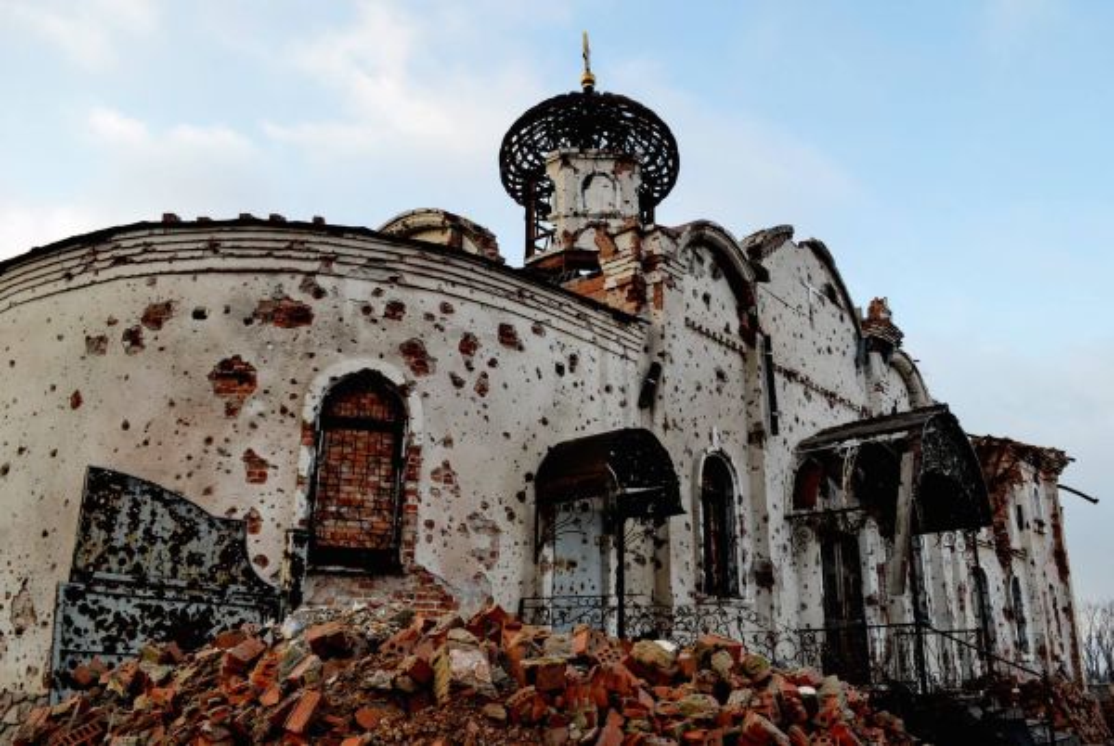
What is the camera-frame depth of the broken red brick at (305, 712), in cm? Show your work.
Edge pixels: (315, 690), (291, 733)
Real size parallel to the image plane ≈ 29.5 cm
Apparent size = sqrt((315 - 291)^2 + (733 - 690)^2) = 49 px
Focal length ≈ 890 px
Depth = focal length * real size / apparent size = 890 * 29.5 / 49 = 535.8 cm
